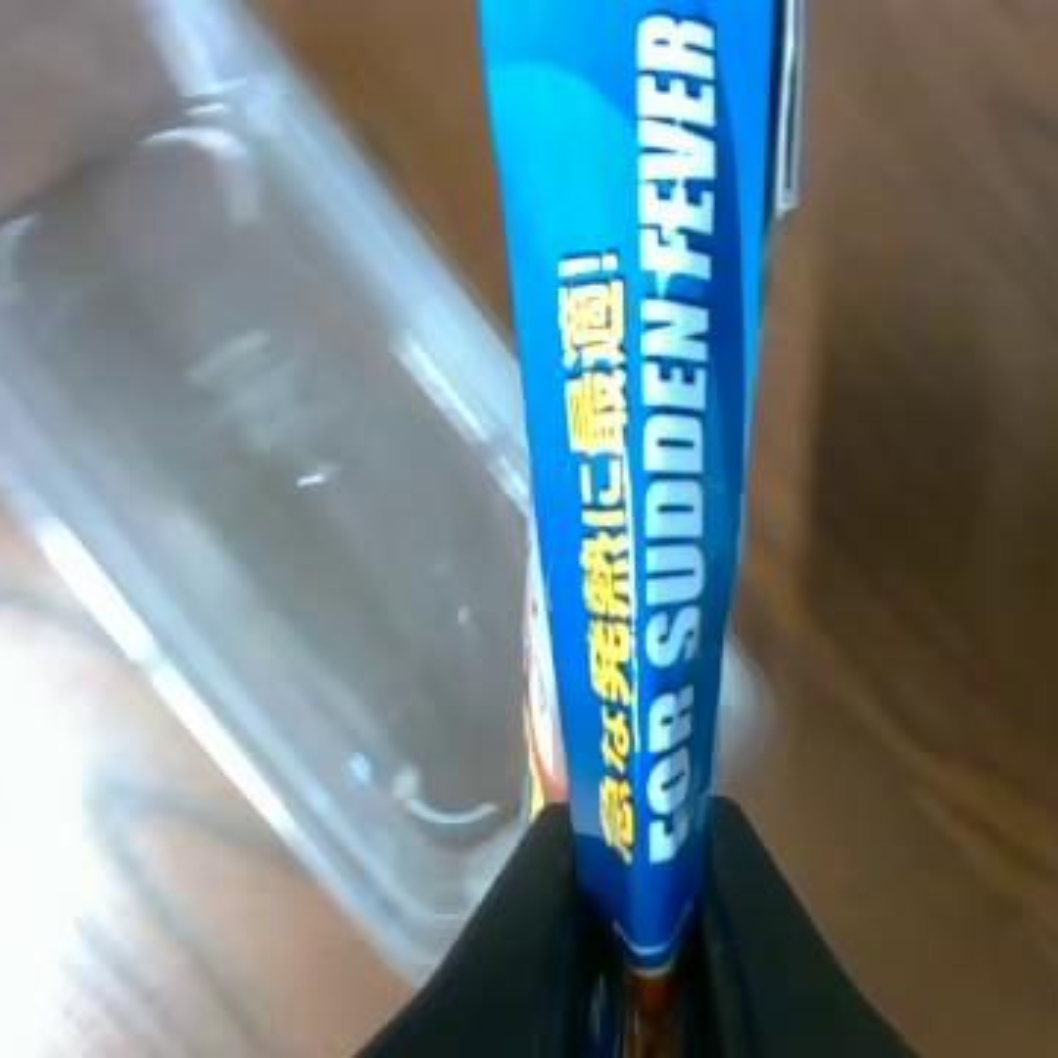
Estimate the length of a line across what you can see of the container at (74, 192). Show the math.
Real span ≈ 18.2 cm
Edge pixels: (46, 550), (428, 242)
Span in pixels = √((428 − 46)² + (550 − 242)²) = 491 px
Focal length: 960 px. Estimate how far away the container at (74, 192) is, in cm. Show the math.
Distance from the camera = focal length × real span / span in pixels = 960 × 18.2 / 491 = 35.6 cm
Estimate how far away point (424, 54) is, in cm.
38.5
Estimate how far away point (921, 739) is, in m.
0.403
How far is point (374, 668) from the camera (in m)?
0.362
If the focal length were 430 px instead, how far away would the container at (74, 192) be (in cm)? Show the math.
Distance from the camera = focal length × real span / span in pixels = 430 × 18.2 / 491 = 15.9 cm
